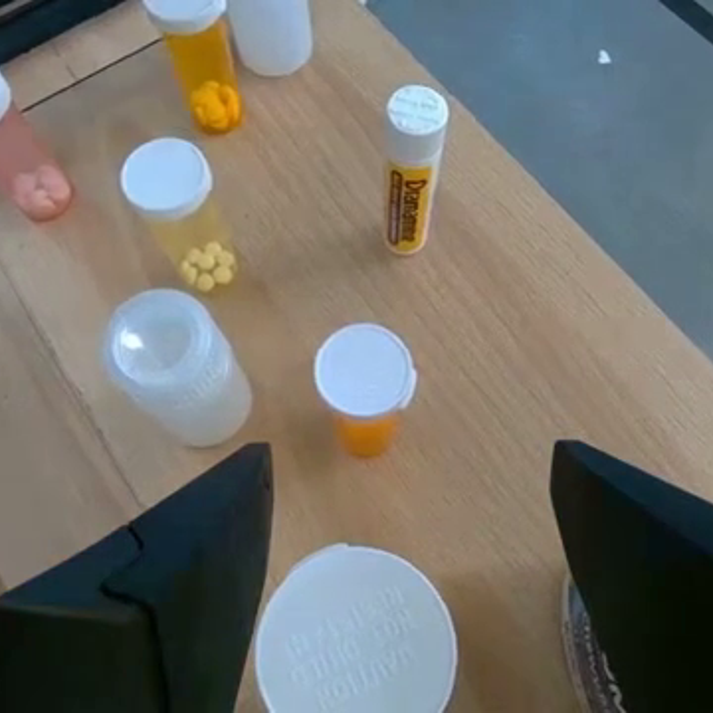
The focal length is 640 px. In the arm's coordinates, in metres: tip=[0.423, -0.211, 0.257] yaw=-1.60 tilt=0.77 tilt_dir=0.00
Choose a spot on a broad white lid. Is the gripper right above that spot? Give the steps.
Broad white lid: at (353, 632)
Going straight down, the gripper lands at: (404, 550)
Error right in the picture: about -0.014 m
Error up in the picture: about -0.025 m
Picture right, in the arm's axes = (cos(yaw), sin(yaw)) = (cos(-1.60), sin(-1.60)) = (-0.029, -1.000)
Picture up, in the arm's axes = (-sin(yaw), cos(yaw)) = (1.000, -0.029)
Move = error right * picture right + error up * picture up = -0.014 * (-0.029, -1.000) + (-0.025) * (1.000, -0.029) = (-0.025, 0.015) m
New position = tip + move = (0.423, -0.211) + (-0.025, 0.015) = (0.398, -0.196) m
Length of the move = sqrt((-0.025)^2 + 0.015^2) = 0.029 m
Lined up (within 0.02 m)? 0.029 >= 0.02, so no
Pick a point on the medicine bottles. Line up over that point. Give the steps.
Medicine bottles: at (175, 204)
Going straight down, the gripper lands at: (404, 550)
Error right in the picture: about -0.067 m
Error up in the picture: about 0.090 m
Picture right, in the arm's axes = (cos(yaw), sin(yaw)) = (cos(-1.60), sin(-1.60)) = (-0.029, -1.000)
Picture up, in the arm's axes = (-sin(yaw), cos(yaw)) = (1.000, -0.029)
Move = error right * picture right + error up * picture up = -0.067 * (-0.029, -1.000) + 0.090 * (1.000, -0.029) = (0.092, 0.064) m
New position = tip + move = (0.423, -0.211) + (0.092, 0.064) = (0.515, -0.147) m
Length of the move = sqrt(0.092^2 + 0.064^2) = 0.112 m
Lined up already (within 0.02 m)? 0.112 >= 0.02, so no
